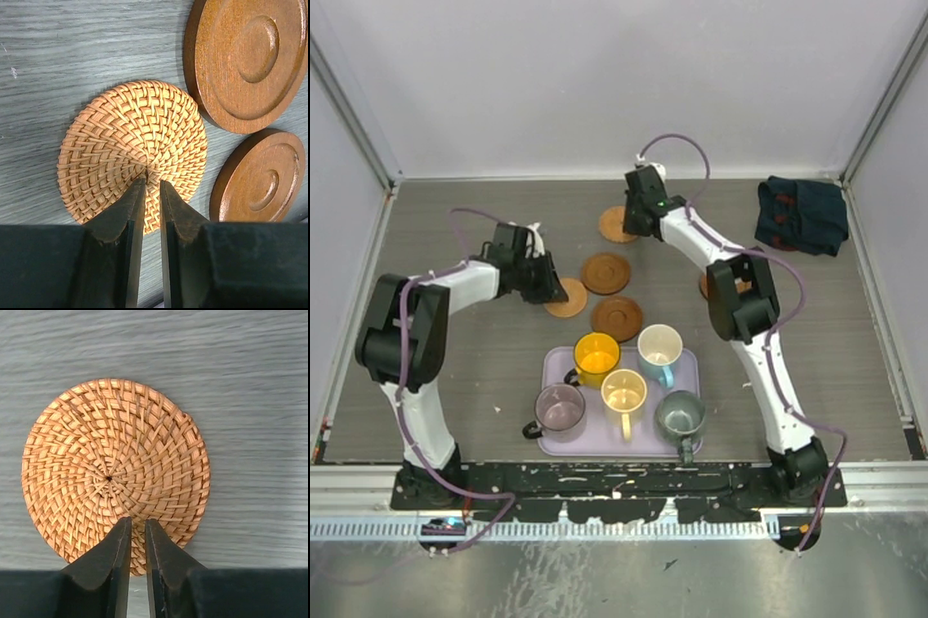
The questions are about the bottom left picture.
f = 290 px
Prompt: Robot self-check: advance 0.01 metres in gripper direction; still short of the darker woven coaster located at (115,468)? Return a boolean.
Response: true

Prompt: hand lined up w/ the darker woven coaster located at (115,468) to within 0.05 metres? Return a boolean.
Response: true

